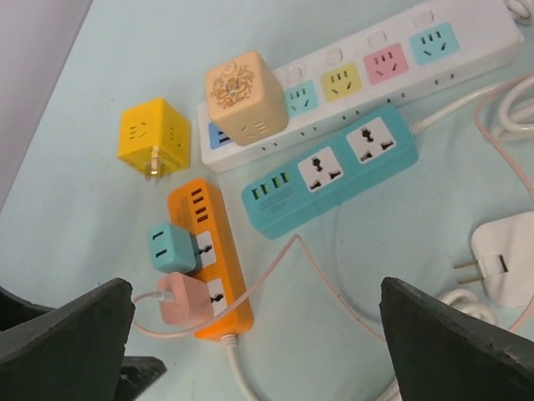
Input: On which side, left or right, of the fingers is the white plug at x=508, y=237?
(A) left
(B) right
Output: (B)
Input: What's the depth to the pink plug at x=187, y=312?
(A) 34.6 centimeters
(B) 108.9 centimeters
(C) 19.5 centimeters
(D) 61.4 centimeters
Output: (A)
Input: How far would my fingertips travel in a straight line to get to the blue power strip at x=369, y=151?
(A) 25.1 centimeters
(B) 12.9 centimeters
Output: (A)
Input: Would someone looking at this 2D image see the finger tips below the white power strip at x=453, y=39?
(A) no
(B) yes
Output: (B)
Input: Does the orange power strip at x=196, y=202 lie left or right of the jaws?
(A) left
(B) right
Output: (A)
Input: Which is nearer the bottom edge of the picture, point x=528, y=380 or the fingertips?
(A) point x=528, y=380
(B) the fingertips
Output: (A)
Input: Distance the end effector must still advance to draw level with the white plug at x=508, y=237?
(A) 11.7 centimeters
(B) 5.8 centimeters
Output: (A)
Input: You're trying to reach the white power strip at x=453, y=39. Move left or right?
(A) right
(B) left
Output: (A)
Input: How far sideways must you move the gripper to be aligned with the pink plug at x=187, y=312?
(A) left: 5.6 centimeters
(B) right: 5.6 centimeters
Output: (A)
